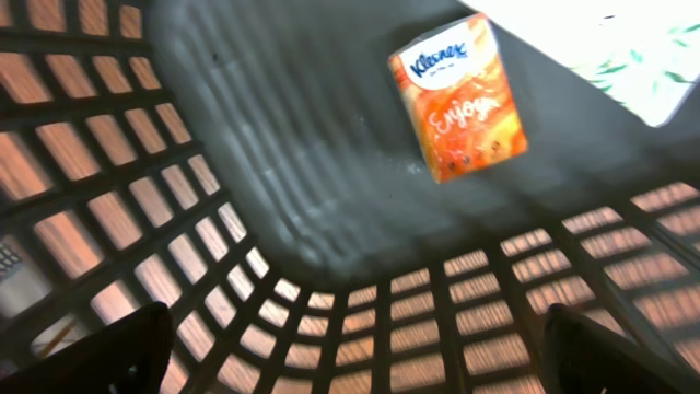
- Looking at this photo, what's the depth of the surface at (605, 136)?
[A] 93 millimetres [B] 202 millimetres [C] 43 millimetres [D] 436 millimetres
- B
- Looking at this photo, is the surface at (487, 116) farther from the camera than the surface at (366, 90)?
[A] Yes [B] No
- B
- Compute the depth of the surface at (427, 256) in camera coordinates.
[A] 110 millimetres [B] 238 millimetres [C] 51 millimetres
- B
- Quick one: the surface at (404, 91) or the surface at (114, 209), which is farther out from the camera?
[A] the surface at (404, 91) [B] the surface at (114, 209)
- A
